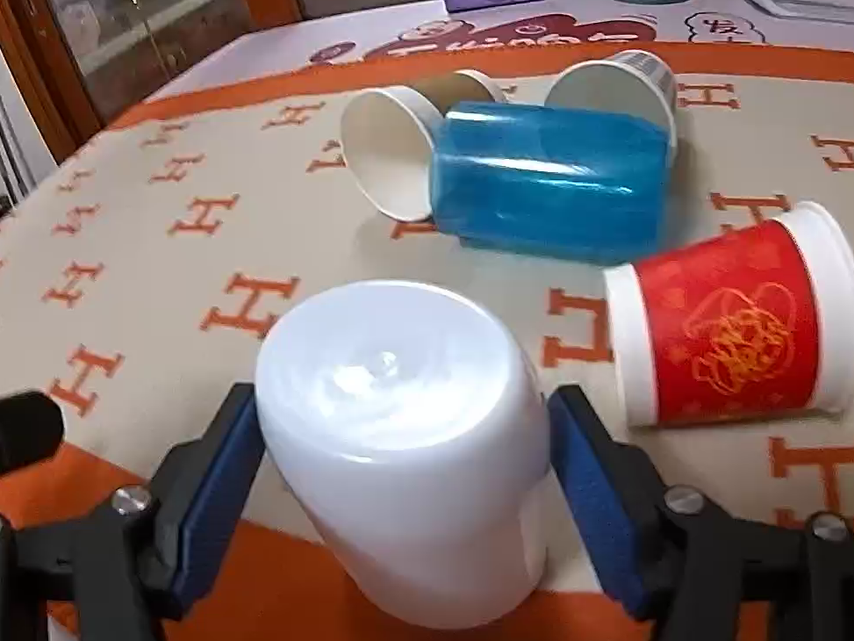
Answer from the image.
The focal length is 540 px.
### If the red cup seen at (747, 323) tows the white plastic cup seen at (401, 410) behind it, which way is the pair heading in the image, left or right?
right

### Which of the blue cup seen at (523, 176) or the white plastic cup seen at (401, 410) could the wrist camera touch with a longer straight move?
the blue cup

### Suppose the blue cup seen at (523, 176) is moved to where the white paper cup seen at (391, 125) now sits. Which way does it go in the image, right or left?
left

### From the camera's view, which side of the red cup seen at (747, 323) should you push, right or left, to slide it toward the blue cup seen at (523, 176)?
right

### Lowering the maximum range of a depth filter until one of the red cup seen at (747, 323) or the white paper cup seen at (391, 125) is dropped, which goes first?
the white paper cup

